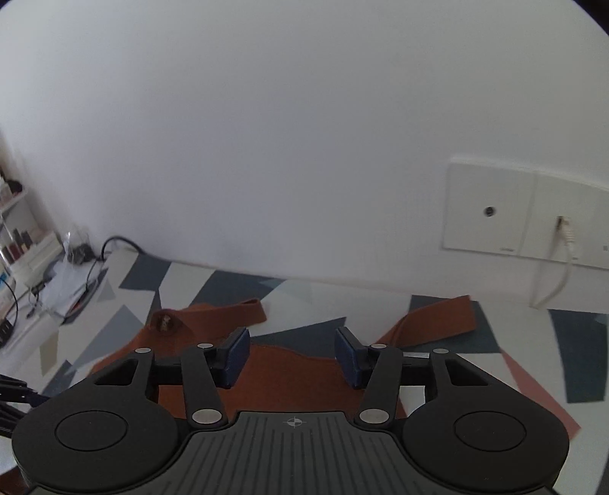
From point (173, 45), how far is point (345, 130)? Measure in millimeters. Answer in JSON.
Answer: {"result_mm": 199}
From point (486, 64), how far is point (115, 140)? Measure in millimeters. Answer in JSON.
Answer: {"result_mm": 438}
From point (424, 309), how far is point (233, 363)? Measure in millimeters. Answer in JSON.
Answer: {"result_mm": 225}
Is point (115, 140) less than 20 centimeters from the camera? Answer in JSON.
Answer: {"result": false}
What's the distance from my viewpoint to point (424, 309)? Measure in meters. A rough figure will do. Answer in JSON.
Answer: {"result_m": 0.26}
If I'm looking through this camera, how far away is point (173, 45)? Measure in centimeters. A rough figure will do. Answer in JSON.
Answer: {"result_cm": 21}
